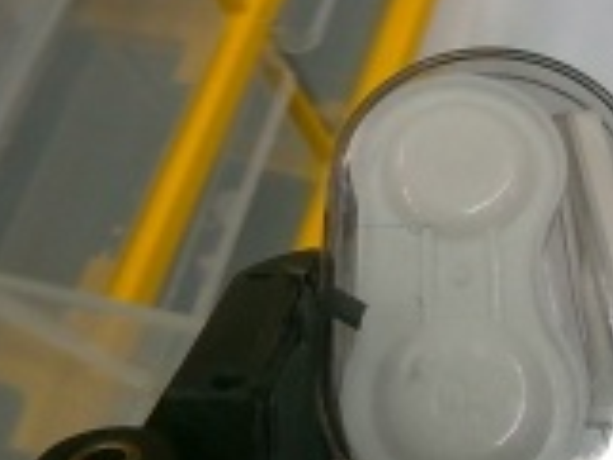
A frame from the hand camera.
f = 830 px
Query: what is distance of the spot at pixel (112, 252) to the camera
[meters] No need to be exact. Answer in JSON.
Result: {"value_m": 0.24}
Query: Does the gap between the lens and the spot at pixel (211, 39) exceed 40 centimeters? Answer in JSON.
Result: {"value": false}
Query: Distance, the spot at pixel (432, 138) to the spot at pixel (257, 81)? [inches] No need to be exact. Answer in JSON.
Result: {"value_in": 8}
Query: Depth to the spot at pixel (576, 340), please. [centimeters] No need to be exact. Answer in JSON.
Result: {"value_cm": 8}
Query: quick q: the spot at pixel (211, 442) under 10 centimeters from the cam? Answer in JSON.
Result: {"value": true}
